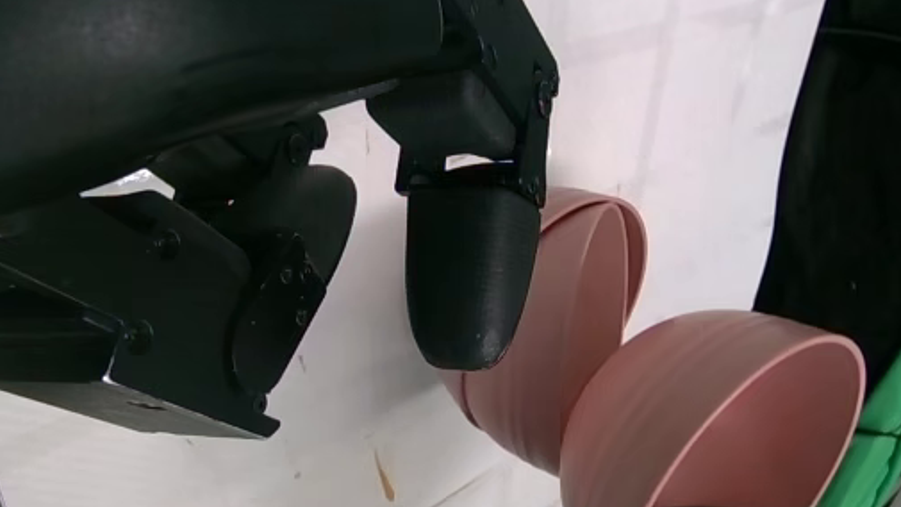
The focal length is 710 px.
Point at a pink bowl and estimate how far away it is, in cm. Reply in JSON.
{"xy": [578, 241], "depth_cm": 29.3}
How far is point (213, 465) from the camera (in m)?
0.300
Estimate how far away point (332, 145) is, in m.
0.269
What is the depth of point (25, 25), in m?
0.055
